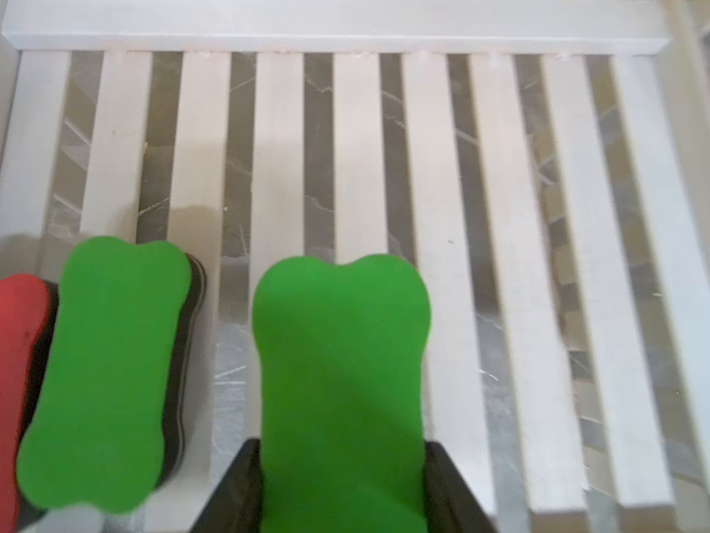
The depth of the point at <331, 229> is 16.1 cm.
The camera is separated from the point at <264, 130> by 16.0 cm.
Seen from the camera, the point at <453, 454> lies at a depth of 14.6 cm.
